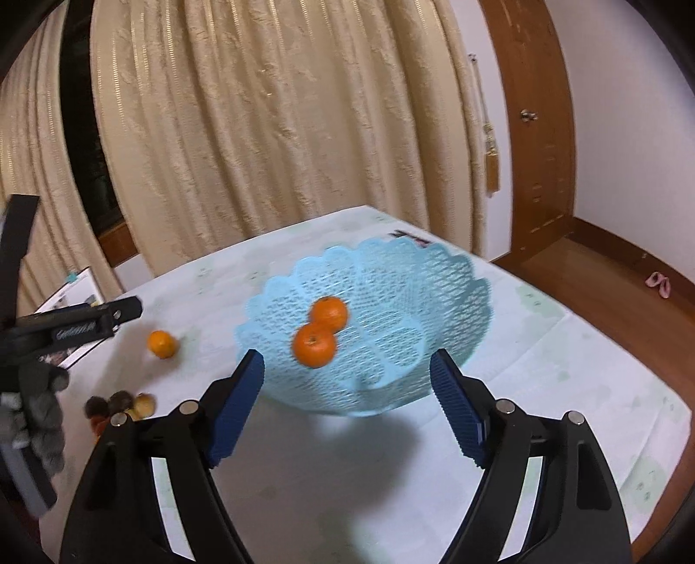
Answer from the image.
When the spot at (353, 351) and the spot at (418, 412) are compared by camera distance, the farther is the spot at (353, 351).
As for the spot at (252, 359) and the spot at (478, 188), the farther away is the spot at (478, 188).
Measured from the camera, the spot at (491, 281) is 28.0 centimetres away.
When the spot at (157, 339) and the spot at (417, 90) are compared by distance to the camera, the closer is the spot at (157, 339).
